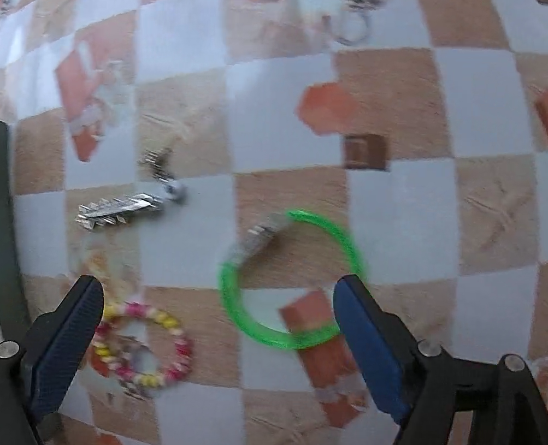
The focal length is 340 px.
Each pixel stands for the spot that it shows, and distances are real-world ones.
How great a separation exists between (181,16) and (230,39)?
4.3 cm

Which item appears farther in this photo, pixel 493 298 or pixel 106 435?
pixel 106 435

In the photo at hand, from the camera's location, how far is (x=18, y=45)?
212 mm

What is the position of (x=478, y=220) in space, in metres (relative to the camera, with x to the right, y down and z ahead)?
(0.119, 0.002, 0.168)

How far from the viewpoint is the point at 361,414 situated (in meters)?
0.181

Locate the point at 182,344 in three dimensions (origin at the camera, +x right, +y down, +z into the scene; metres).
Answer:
(-0.054, 0.076, 0.192)

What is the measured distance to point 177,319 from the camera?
19.7 cm

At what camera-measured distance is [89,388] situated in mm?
212

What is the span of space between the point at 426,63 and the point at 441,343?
0.531ft

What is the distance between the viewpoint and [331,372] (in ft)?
0.603

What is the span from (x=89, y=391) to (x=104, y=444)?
2.21 inches

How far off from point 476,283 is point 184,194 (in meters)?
0.182

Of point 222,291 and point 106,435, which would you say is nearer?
point 222,291

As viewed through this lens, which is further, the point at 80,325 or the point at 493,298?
the point at 493,298

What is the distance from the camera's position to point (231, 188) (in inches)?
7.42

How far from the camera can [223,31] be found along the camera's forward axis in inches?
7.27

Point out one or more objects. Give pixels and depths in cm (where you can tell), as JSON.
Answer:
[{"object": "silver clip", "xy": [123, 211], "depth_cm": 19.6}, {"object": "green bangle", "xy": [289, 280]}, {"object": "bead bracelet", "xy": [145, 346]}, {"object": "checked tablecloth", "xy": [390, 103], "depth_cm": 17.3}]

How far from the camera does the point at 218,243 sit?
0.627ft
